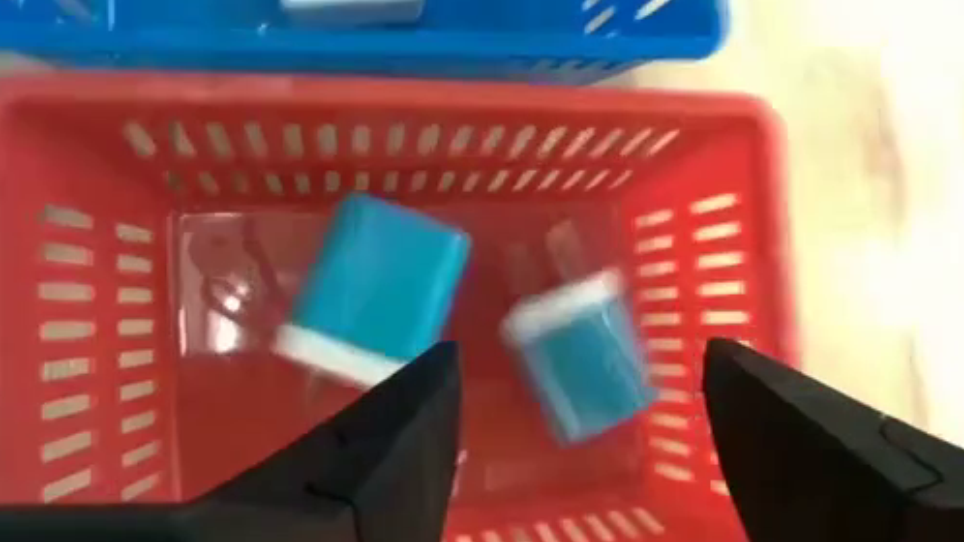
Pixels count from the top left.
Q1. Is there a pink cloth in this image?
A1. No

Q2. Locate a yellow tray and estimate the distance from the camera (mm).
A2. I can't spot any yellow tray.

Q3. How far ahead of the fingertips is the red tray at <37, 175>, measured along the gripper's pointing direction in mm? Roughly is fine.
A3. 13 millimeters

